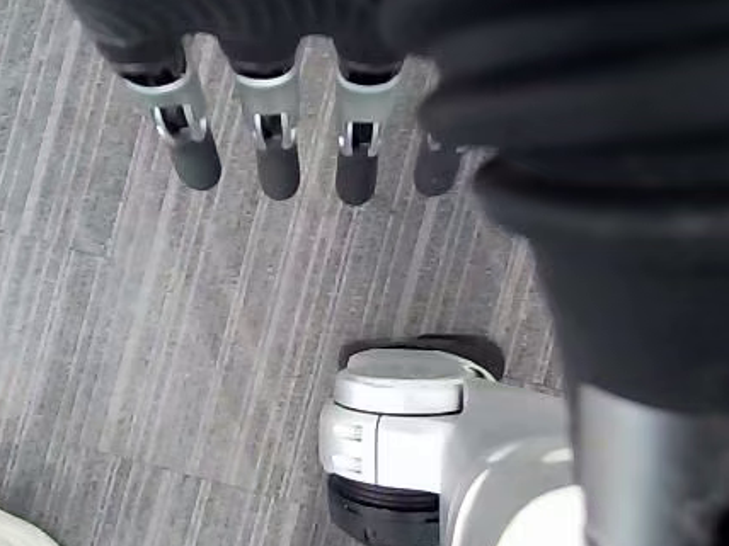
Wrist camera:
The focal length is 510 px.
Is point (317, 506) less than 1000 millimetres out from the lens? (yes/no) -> Yes.
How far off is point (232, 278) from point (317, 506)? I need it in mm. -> 261 millimetres.
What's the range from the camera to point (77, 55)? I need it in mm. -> 537 millimetres.
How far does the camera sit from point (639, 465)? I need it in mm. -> 92 millimetres.
